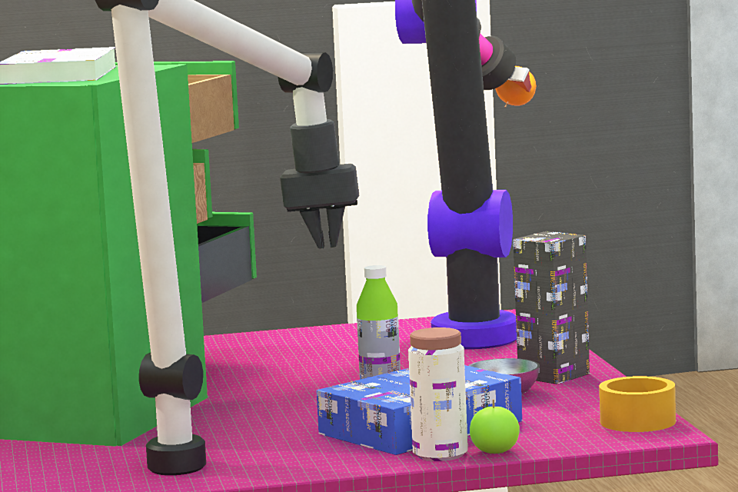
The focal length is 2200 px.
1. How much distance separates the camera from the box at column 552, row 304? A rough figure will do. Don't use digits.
Ten feet
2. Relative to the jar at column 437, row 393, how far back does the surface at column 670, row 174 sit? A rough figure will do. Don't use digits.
Ten feet
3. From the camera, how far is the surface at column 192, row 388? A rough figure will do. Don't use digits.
Nine feet
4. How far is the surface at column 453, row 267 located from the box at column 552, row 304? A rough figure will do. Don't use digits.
One foot
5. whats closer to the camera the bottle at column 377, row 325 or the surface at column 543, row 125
The bottle at column 377, row 325
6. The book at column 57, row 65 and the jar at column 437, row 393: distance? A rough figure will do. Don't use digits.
Two feet
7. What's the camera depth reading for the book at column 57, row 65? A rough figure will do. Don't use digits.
Nine feet
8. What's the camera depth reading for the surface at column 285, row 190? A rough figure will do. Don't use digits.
Ten feet
